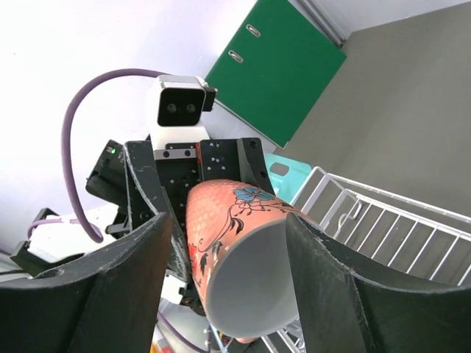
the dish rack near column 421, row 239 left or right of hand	Right.
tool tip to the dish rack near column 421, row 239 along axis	12cm.
